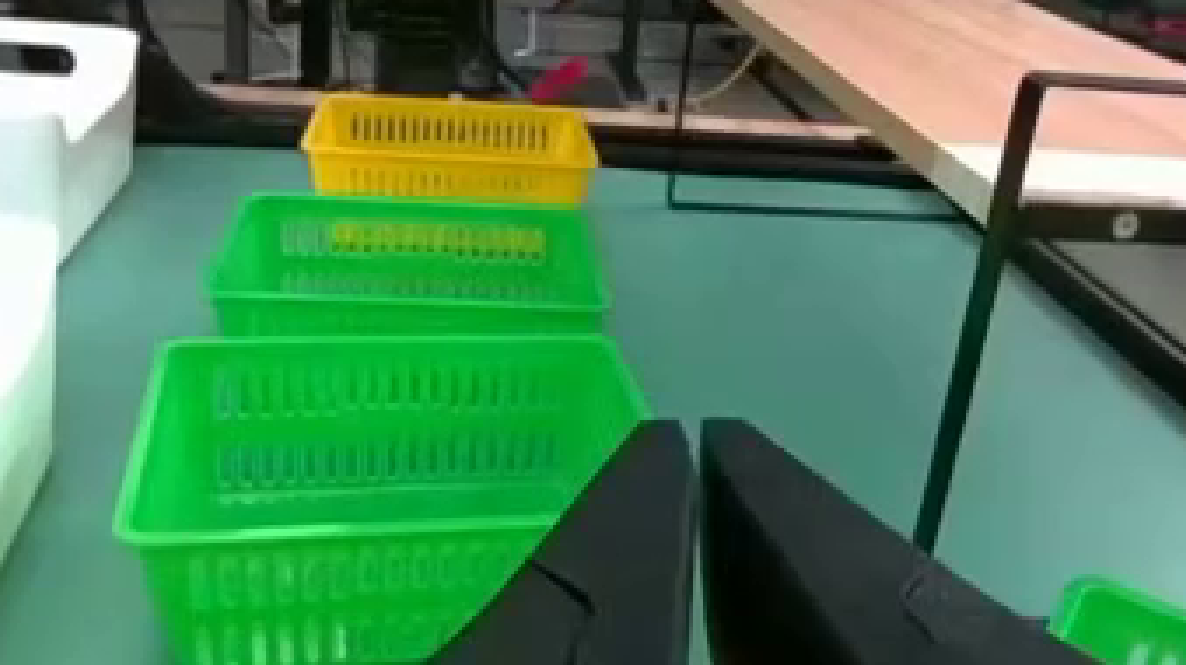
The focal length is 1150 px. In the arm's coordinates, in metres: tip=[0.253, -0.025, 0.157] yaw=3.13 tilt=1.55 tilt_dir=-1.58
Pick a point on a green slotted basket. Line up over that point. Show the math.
Green slotted basket: pixel (341, 264)
Where the gripper would land: below the picture
Gap right in the picture ≈ -0.118 m
Gap up in the picture ≈ 0.388 m
Picture right, in the arm's axes = (cos(yaw), sin(yaw)) = (cos(3.13), sin(3.13)) = (-1.000, 0.012)
Picture up, in the arm's axes = (-sin(yaw), cos(yaw)) = (-0.012, -1.000)
Move = gap right × picture right + gap up × picture up = -0.118 × (-1.000, 0.012) + 0.388 × (-0.012, -1.000) = (0.113, -0.389) m
New position = tip + move = (0.253, -0.025) + (0.113, -0.389) = (0.366, -0.414) m
Length of the move = √(0.113² + (-0.389)²) = 0.405 m
Lined up before moving (within 0.02 m)? 0.405 ≥ 0.02, so no
